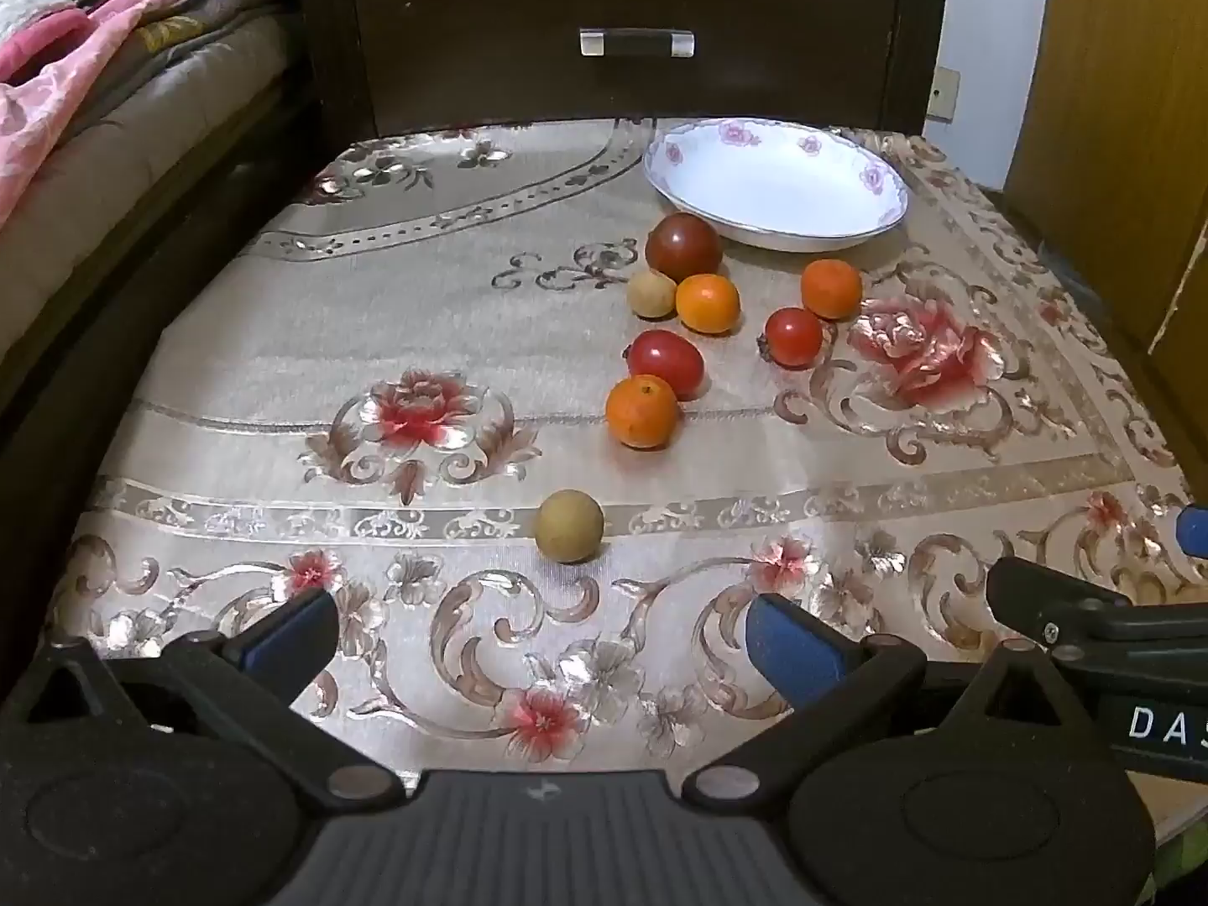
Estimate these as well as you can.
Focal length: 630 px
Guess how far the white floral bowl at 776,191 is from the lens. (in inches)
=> 15.2 in.
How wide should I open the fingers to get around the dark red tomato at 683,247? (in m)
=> 0.041 m.
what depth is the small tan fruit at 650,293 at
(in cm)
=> 30.2 cm.
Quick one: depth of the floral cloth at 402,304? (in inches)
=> 13.1 in.
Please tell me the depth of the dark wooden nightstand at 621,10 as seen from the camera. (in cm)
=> 39.4 cm.
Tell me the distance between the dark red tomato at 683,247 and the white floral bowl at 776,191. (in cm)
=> 14.0 cm.
